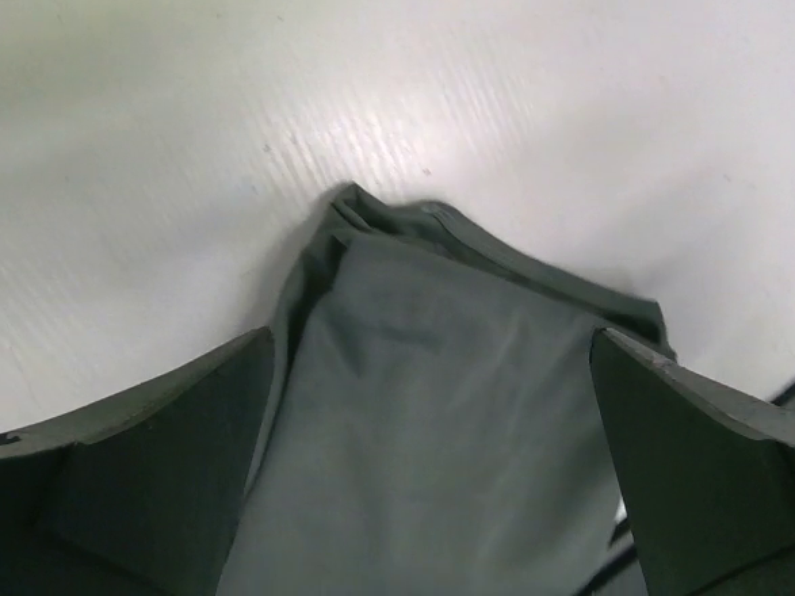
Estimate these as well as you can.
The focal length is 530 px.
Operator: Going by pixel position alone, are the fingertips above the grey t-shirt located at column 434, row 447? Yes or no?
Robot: yes
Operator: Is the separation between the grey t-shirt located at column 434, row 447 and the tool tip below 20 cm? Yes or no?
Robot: yes
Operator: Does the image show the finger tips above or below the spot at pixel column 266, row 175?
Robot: below
